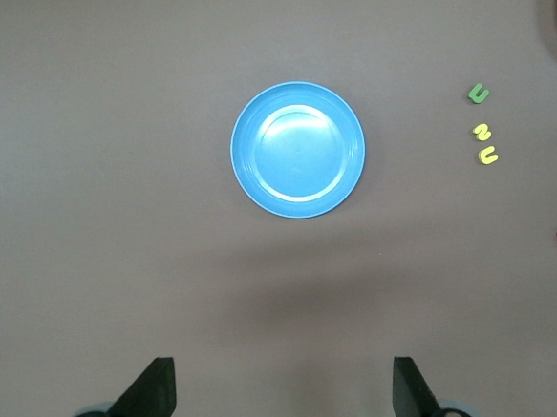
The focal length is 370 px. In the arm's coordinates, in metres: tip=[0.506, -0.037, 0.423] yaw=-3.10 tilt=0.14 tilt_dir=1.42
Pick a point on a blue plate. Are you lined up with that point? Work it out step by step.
Blue plate: at (298, 142)
Going straight down, the gripper lands at: (308, 205)
Gap right in the image ≈ -0.014 m
Gap up in the image ≈ 0.095 m
Image right, in the arm's axes = (cos(yaw), sin(yaw)) = (cos(-3.10), sin(-3.10)) = (-0.999, -0.042)
Image up, in the arm's axes = (-sin(yaw), cos(yaw)) = (0.042, -0.999)
Move = gap right × image right + gap up × image up = -0.014 × (-0.999, -0.042) + 0.095 × (0.042, -0.999) = (0.018, -0.094) m
Goal = tip + move = (0.506, -0.037) + (0.018, -0.094) = (0.524, -0.131) m
Length of the move = √(0.018² + (-0.094)²) = 0.096 m
Lined up (within 0.02 m)? 0.096 ≥ 0.02, so no
